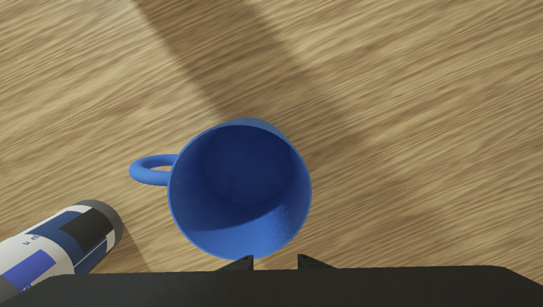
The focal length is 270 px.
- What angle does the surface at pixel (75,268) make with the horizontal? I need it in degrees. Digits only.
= 90
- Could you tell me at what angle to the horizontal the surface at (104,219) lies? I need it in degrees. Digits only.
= 89
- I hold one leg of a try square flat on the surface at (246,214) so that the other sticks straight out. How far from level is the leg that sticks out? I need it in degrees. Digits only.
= 1
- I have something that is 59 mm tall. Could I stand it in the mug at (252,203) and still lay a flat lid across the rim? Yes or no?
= Yes
